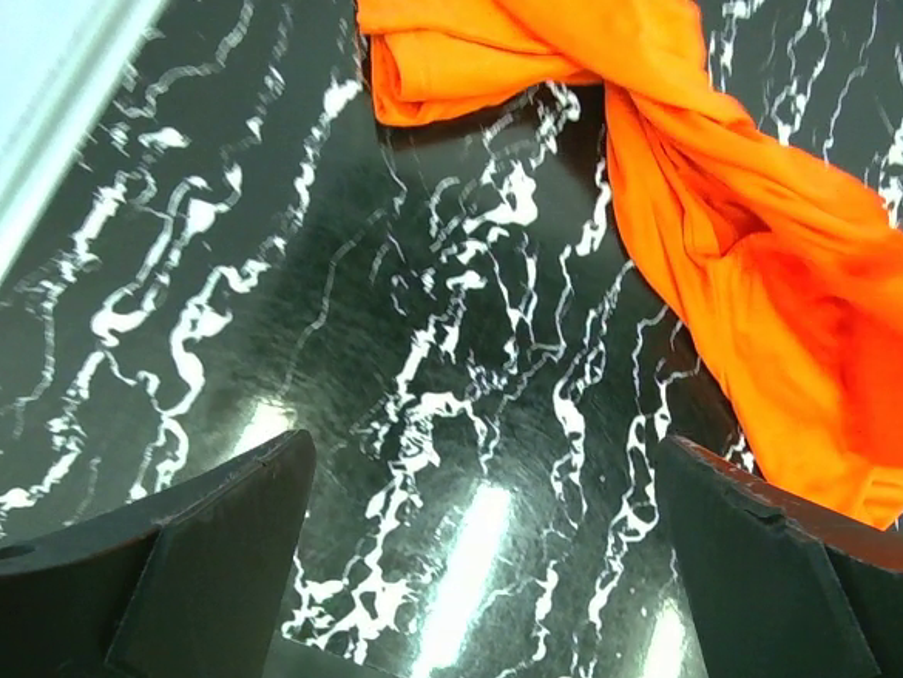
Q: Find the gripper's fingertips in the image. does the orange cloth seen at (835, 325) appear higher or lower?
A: higher
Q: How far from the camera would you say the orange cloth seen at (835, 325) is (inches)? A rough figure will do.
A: roughly 15 inches
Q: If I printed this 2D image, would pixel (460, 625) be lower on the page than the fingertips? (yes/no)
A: yes
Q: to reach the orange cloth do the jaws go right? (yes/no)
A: yes
